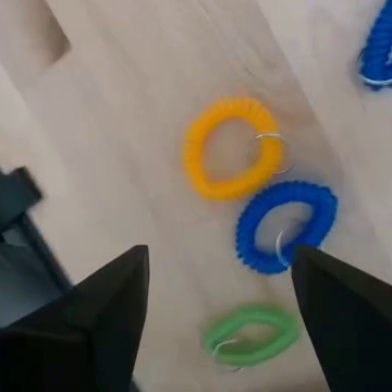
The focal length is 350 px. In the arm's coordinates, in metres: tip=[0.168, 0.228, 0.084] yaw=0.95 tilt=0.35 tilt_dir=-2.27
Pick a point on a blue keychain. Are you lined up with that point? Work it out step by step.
Blue keychain: pixel (285, 226)
Spot straight below the gripper: (256, 189)
Error right in the image ≈ 0.016 m
Error up in the image ≈ -0.019 m
Image right, in the arm's axes = (cos(yaw), sin(yaw)) = (cos(0.95), sin(0.95)) = (0.582, 0.813)
Image up, in the arm's axes = (-sin(yaw), cos(yaw)) = (-0.813, 0.582)
Move = error right × image right + error up × image up = 0.016 × (0.582, 0.813) + (-0.019) × (-0.813, 0.582) = (0.025, 0.002) m
New position = tip + move = (0.168, 0.228) + (0.025, 0.002) = (0.193, 0.230) m
Length of the move = √(0.025² + 0.002²) = 0.025 m
Lined up (within 0.02 m)? 0.025 ≥ 0.02, so no
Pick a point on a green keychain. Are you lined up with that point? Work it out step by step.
Green keychain: pixel (250, 333)
Spot straight below the gripper: (256, 189)
Error right in the image ≈ 0.003 m
Error up in the image ≈ -0.087 m
Image right, in the arm's axes = (cos(yaw), sin(yaw)) = (cos(0.95), sin(0.95)) = (0.582, 0.813)
Image up, in the arm's axes = (-sin(yaw), cos(yaw)) = (-0.813, 0.582)
Move = error right × image right + error up × image up = 0.003 × (0.582, 0.813) + (-0.087) × (-0.813, 0.582) = (0.072, -0.048) m
New position = tip + move = (0.168, 0.228) + (0.072, -0.048) = (0.240, 0.180) m
Length of the move = √(0.072² + (-0.048)²) = 0.087 m
Lined up (within 0.02 m)? 0.087 ≥ 0.02, so no
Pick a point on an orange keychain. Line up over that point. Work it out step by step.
Orange keychain: pixel (228, 147)
Spot straight below the gripper: (256, 189)
Error right in the image ≈ -0.015 m
Error up in the image ≈ 0.020 m
Image right, in the arm's axes = (cos(yaw), sin(yaw)) = (cos(0.95), sin(0.95)) = (0.582, 0.813)
Image up, in the arm's axes = (-sin(yaw), cos(yaw)) = (-0.813, 0.582)
Move = error right × image right + error up × image up = -0.015 × (0.582, 0.813) + 0.020 × (-0.813, 0.582) = (-0.025, -0.001) m
New position = tip + move = (0.168, 0.228) + (-0.025, -0.001) = (0.143, 0.227) m
Length of the move = √((-0.025)² + (-0.001)²) = 0.025 m
Lined up to begin with (within 0.02 m)? 0.025 ≥ 0.02, so no
